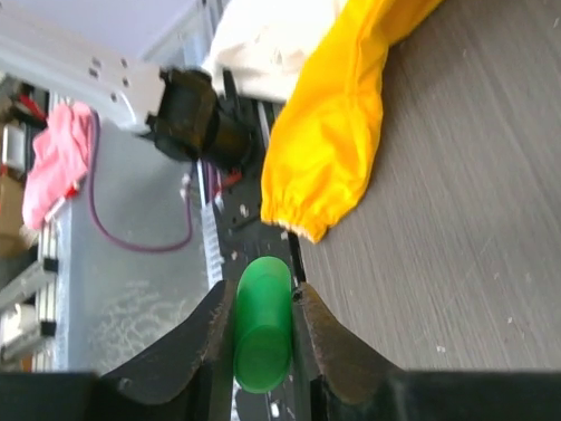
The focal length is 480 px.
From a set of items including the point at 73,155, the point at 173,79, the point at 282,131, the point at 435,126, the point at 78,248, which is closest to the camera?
the point at 435,126

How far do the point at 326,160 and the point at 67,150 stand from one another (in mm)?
610

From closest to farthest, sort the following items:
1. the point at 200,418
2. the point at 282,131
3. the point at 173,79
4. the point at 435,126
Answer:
the point at 200,418 → the point at 435,126 → the point at 173,79 → the point at 282,131

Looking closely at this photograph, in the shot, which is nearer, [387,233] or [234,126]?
[387,233]

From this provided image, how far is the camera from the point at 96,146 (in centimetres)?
87.0

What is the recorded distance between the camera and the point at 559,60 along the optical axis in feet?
1.261

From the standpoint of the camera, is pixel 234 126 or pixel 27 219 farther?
pixel 27 219

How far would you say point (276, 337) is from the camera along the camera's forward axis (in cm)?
12.2

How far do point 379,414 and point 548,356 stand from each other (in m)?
0.349

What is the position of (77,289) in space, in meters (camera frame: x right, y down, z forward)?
(-0.334, 0.130, 0.780)

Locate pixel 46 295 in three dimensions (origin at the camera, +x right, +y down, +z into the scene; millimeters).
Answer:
(-422, 153, 851)

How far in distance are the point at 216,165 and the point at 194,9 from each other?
32.8cm

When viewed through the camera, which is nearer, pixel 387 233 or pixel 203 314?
pixel 203 314

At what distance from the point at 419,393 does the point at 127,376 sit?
0.169 ft

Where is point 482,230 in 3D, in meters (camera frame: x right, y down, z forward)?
(0.161, 0.016, 0.387)

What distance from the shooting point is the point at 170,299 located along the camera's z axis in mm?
615

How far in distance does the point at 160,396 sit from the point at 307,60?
482 mm

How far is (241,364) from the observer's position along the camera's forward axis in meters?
0.122

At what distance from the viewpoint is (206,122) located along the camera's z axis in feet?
1.682

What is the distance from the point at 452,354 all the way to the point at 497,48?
0.261 m

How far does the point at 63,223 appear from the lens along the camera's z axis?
0.880 m

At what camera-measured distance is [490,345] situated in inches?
14.14

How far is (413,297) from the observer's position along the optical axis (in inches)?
16.11
